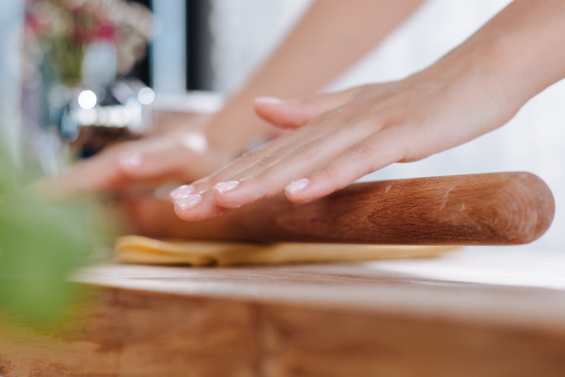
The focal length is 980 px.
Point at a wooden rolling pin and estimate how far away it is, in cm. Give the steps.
Location: (380, 215)
Edges: (135, 223), (553, 207)
Size in the image = √((553 - 135)² + (223 - 207)²) = 418 px
Physical size ≈ 21.6 cm
Distance = focal length · physical size / size in the image = 980 · 21.6 / 418 = 50.6 cm
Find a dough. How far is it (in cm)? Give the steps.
Location: (259, 253)
Edges: (115, 253), (458, 247)
Size in the image = √((458 - 115)² + (253 - 247)²) = 343 px
Physical size ≈ 21.3 cm
Distance = focal length · physical size / size in the image = 980 · 21.3 / 343 = 60.9 cm
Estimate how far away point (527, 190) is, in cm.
44.7
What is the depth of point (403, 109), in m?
0.574
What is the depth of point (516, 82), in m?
0.565
